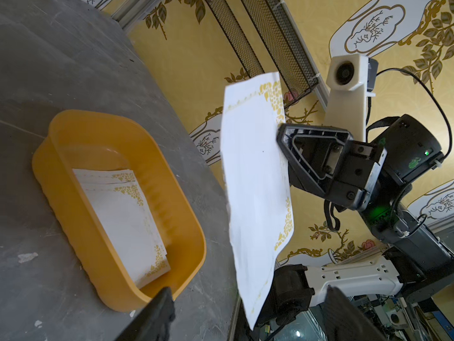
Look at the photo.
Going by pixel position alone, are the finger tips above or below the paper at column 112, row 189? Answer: below
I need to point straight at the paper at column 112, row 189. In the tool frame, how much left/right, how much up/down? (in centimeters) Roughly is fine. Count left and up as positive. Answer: (19, -7)
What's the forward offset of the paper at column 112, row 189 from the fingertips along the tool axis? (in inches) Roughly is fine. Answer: 8
